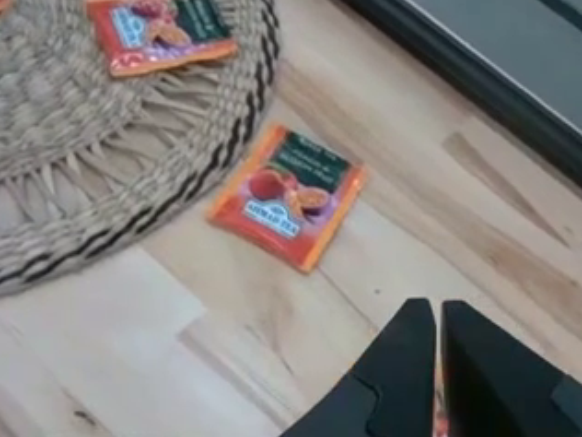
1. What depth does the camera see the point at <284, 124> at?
376 millimetres
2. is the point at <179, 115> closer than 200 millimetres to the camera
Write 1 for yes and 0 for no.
0
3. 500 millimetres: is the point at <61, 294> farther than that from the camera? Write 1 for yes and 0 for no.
0
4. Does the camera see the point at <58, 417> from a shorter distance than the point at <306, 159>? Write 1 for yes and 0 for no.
1
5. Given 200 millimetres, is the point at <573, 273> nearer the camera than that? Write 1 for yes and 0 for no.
0
